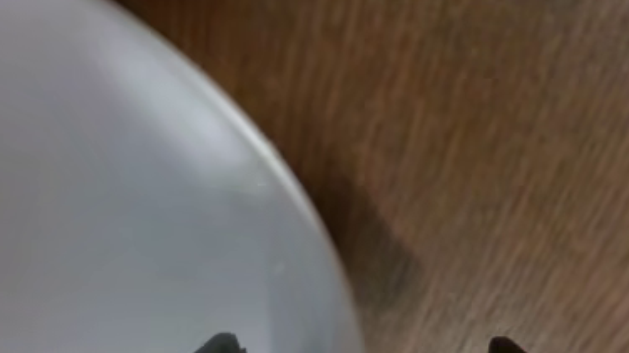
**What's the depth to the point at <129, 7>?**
11 cm

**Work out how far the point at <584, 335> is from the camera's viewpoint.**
12 cm

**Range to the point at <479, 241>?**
11 cm

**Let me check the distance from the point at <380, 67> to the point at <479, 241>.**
4 cm

